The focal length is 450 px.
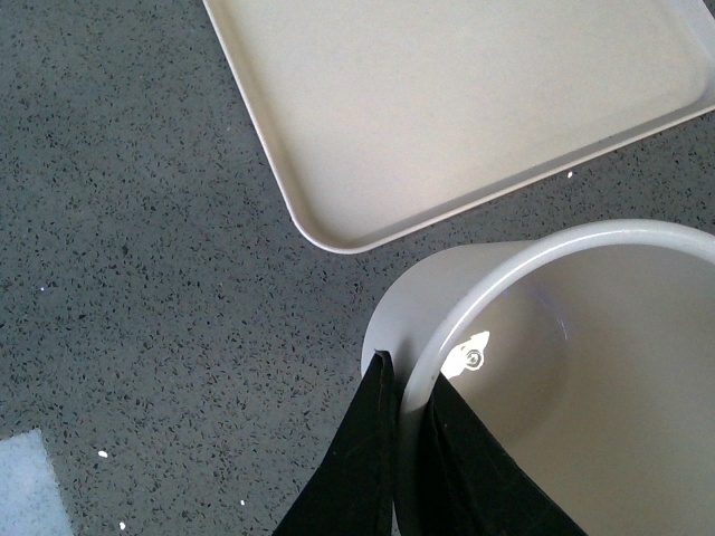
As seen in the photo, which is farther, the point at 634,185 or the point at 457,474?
the point at 634,185

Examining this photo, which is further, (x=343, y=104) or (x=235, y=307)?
(x=343, y=104)

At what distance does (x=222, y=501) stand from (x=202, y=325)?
0.095 meters

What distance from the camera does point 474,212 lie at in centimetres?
27.1

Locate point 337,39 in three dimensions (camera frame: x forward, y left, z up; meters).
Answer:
(0.291, 0.012, 0.155)

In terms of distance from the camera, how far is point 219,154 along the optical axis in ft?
0.895

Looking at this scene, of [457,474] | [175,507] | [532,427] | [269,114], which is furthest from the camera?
[269,114]

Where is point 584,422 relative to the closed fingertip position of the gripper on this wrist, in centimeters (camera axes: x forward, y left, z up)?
(4.9, -6.9, -2.9)

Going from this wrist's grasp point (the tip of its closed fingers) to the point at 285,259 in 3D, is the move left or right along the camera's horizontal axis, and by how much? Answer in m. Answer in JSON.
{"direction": "left", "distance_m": 0.050}

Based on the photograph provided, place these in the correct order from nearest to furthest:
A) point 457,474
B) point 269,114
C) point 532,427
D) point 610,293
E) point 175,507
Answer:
point 457,474 < point 610,293 < point 532,427 < point 175,507 < point 269,114

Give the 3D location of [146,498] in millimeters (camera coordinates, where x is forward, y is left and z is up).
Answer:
(233, 111, -118)

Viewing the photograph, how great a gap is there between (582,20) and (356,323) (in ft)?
0.833

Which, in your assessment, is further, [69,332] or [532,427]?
[69,332]

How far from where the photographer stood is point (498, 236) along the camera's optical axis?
269 mm

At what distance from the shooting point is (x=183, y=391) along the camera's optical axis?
24.4 centimetres

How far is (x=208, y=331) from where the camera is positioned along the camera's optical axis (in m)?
0.251

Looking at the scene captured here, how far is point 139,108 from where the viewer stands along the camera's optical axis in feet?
0.909

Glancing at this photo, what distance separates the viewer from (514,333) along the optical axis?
0.171 metres

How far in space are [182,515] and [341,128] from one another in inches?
9.34

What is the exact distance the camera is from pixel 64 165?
26.8 centimetres

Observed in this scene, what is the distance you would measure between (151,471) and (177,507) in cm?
2.3

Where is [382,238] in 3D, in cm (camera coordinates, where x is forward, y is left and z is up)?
(26.0, -1.5, 2.1)

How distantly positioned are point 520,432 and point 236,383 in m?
0.151

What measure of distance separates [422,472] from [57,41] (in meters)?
0.346

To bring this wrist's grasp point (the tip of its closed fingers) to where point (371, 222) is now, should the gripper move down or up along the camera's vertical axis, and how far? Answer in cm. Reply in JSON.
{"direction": "up", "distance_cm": 5.2}

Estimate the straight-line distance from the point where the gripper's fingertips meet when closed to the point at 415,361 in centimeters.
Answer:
2.0

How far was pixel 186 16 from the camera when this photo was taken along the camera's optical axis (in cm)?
29.2
